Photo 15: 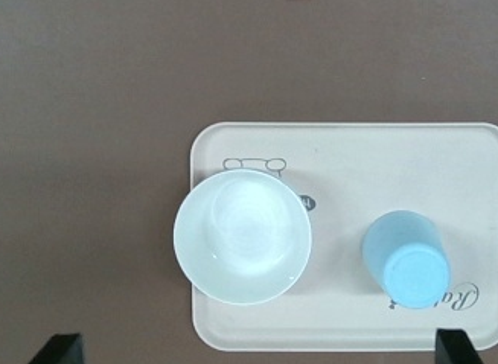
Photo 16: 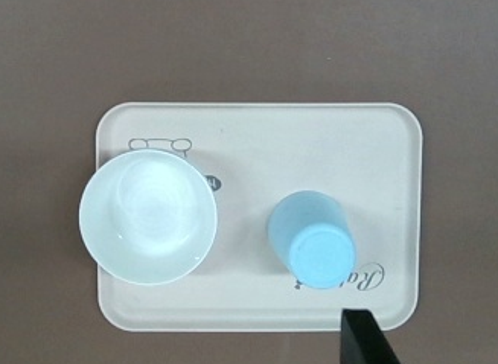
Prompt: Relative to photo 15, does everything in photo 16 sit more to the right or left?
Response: left

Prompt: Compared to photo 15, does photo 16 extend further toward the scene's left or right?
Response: right

